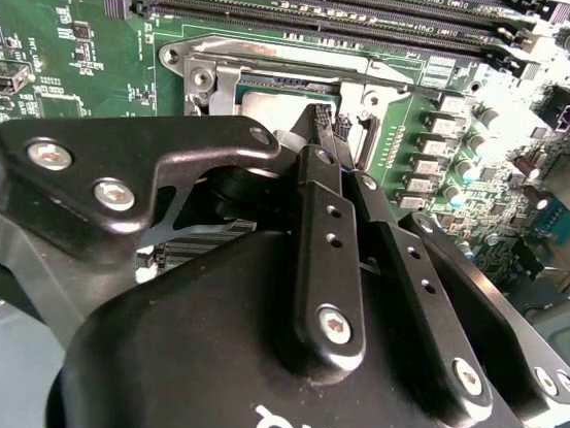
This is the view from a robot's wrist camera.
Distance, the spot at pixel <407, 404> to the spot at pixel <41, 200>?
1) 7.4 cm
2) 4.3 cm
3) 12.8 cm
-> 1)
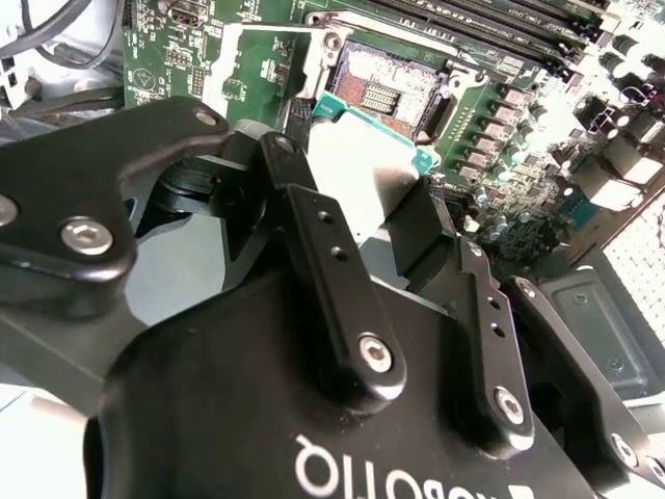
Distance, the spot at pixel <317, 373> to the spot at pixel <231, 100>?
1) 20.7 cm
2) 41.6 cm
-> 1)
